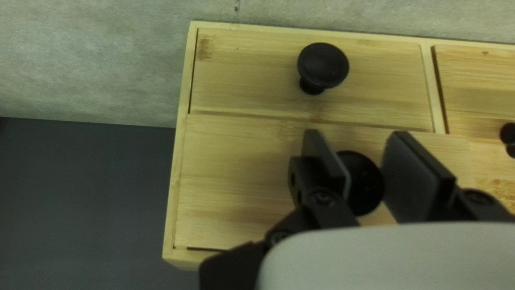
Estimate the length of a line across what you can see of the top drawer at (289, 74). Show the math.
Real span ≈ 15.6 cm
Edge pixels: (194, 67), (426, 85)
Span in pixels = √((426 − 194)² + (85 − 67)²) = 233 px
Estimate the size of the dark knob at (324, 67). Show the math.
Real span ≈ 2.9 cm
Edge pixels: (298, 71), (348, 64)
Span in pixels = √((348 − 298)² + (71 − 64)²) = 50 px
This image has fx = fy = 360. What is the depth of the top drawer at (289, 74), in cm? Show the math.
Depth = focal length × real span ÷ span in pixels = 360 × 15.6 ÷ 233 = 24.1 cm
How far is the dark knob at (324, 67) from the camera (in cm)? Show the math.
Depth = focal length × real span ÷ span in pixels = 360 × 2.9 ÷ 50 = 20.9 cm
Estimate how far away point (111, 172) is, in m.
0.46
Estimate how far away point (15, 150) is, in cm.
45.8
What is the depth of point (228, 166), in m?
0.19
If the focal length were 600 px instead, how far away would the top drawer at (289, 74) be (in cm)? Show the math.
Depth = focal length × real span ÷ span in pixels = 600 × 15.6 ÷ 233 = 40.2 cm
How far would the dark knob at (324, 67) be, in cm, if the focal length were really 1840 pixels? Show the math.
Depth = focal length × real span ÷ span in pixels = 1840 × 2.9 ÷ 50 = 106.7 cm
